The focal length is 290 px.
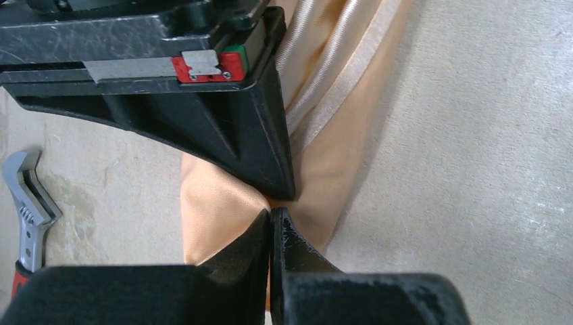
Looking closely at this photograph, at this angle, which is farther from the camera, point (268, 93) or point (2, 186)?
point (2, 186)

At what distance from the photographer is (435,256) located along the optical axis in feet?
0.468

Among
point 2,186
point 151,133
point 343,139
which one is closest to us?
point 151,133

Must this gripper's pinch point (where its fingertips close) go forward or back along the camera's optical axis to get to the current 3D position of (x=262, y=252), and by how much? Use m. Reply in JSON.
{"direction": "back", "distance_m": 0.054}

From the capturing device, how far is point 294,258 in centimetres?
8.4

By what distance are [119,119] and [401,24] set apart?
4.95 inches

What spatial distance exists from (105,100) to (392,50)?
4.81 inches

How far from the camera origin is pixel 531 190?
0.123 metres

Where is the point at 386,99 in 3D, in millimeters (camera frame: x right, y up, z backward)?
(46, 31, -139)

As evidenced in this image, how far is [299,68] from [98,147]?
0.185 metres

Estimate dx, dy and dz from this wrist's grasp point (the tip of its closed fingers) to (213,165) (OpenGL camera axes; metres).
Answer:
(-0.032, 0.025, -0.002)

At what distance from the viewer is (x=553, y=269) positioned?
12.5 centimetres

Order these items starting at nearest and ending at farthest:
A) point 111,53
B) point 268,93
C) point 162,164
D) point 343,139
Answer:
1. point 111,53
2. point 268,93
3. point 343,139
4. point 162,164

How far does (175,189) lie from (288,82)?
12.0cm

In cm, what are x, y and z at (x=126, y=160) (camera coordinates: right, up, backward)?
(-12.3, 0.4, -21.7)

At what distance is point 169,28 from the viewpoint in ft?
0.228

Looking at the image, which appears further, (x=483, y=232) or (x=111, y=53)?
(x=483, y=232)

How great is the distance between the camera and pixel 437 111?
0.432 feet

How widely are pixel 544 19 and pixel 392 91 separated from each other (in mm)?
60

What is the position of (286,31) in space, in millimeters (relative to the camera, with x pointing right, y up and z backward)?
(-2, 56, -122)

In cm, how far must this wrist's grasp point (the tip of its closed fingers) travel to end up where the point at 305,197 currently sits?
1.8

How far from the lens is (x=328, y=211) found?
15.3cm

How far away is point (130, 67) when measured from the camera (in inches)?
3.20

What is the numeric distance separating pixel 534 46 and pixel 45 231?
0.388 metres

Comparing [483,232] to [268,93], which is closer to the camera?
[268,93]

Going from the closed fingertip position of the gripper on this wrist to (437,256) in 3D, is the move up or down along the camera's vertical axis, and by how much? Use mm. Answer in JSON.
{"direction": "down", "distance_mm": 20}

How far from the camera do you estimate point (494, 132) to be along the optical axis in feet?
0.408
